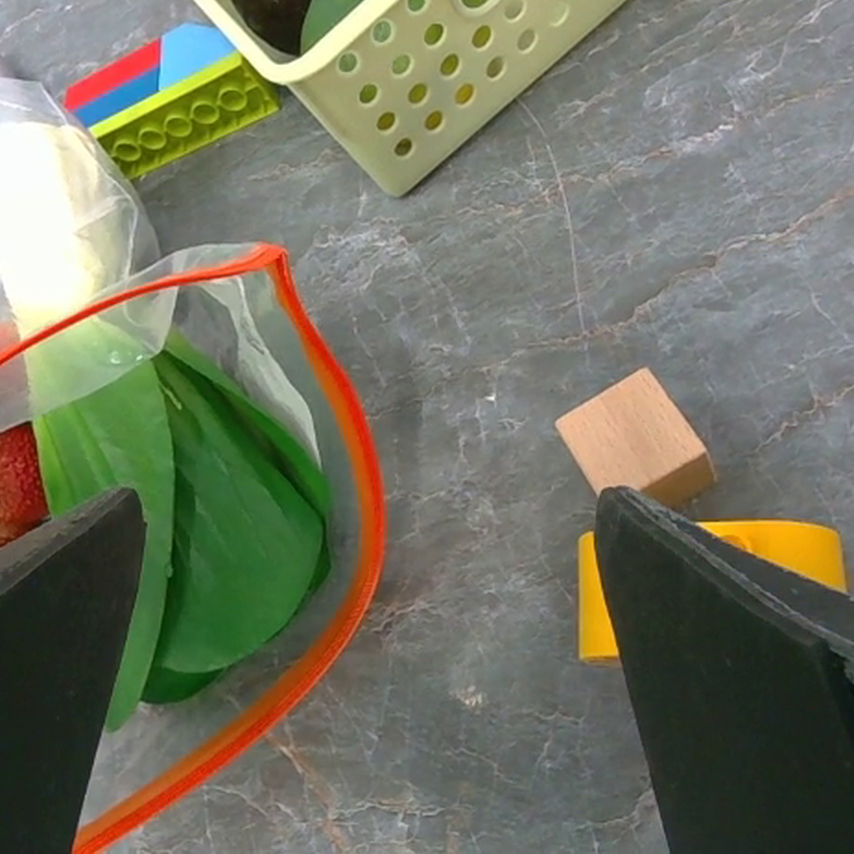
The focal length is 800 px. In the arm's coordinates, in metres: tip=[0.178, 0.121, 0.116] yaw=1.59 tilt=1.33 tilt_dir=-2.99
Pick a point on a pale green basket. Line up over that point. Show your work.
Pale green basket: pixel (427, 61)
Going straight down, the gripper lands at: (539, 602)
Offset right in the picture ≈ -0.010 m
Offset up in the picture ≈ 0.176 m
Picture right, in the arm's axes = (cos(yaw), sin(yaw)) = (cos(1.59), sin(1.59)) = (-0.019, 1.000)
Picture up, in the arm's axes = (-sin(yaw), cos(yaw)) = (-1.000, -0.019)
Move = offset right × picture right + offset up × picture up = -0.010 × (-0.019, 1.000) + 0.176 × (-1.000, -0.019) = (-0.176, -0.013) m
Target = tip + move = (0.178, 0.121) + (-0.176, -0.013) = (0.002, 0.108) m
Distance to move = √((-0.176)² + (-0.013)²) = 0.176 m
Lined up before moving (within 0.02 m)? 0.176 ≥ 0.02, so no
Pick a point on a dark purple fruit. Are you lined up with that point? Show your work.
Dark purple fruit: pixel (273, 19)
Going straight down, the gripper lands at: (539, 602)
Offset right in the picture ≈ -0.084 m
Offset up in the picture ≈ 0.248 m
Picture right, in the arm's axes = (cos(yaw), sin(yaw)) = (cos(1.59), sin(1.59)) = (-0.019, 1.000)
Picture up, in the arm's axes = (-sin(yaw), cos(yaw)) = (-1.000, -0.019)
Move = offset right × picture right + offset up × picture up = -0.084 × (-0.019, 1.000) + 0.248 × (-1.000, -0.019) = (-0.246, -0.089) m
Target = tip + move = (0.178, 0.121) + (-0.246, -0.089) = (-0.068, 0.032) m
Distance to move = √((-0.246)² + (-0.089)²) = 0.262 m
Lined up (within 0.02 m)? 0.262 ≥ 0.02, so no
